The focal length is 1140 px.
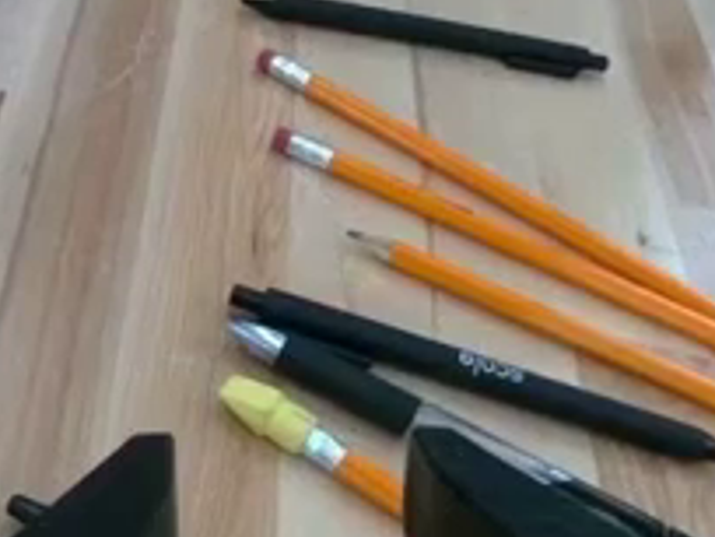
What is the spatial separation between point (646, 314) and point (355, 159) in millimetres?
101

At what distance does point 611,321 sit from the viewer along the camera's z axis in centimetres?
35.8

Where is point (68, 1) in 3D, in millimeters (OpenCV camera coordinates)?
(-100, -91, 382)

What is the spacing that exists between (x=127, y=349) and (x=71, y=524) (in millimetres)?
208

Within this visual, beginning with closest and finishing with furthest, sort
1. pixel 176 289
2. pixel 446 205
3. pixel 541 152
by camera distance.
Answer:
pixel 176 289, pixel 446 205, pixel 541 152

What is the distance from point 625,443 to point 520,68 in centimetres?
17.1

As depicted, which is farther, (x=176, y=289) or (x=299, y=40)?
(x=299, y=40)

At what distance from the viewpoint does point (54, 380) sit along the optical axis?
0.271 meters

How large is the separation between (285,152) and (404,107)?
5.8 cm

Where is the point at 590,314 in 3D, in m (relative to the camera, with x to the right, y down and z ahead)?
(0.069, 0.014, 0.358)

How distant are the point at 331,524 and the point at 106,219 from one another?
108mm

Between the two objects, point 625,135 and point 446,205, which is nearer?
point 446,205

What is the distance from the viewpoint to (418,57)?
425 millimetres

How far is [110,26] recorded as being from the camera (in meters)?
0.379

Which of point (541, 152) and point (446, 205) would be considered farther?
point (541, 152)

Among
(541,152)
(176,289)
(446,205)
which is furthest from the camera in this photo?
(541,152)

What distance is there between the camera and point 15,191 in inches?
12.26

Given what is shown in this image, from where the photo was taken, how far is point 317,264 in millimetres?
331

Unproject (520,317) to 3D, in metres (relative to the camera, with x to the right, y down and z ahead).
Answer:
(0.046, 0.014, 0.341)

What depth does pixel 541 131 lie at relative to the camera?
16.40 inches

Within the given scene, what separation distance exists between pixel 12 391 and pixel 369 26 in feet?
0.707

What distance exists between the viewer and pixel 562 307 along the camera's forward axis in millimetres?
355

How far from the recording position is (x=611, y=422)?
1.042 feet
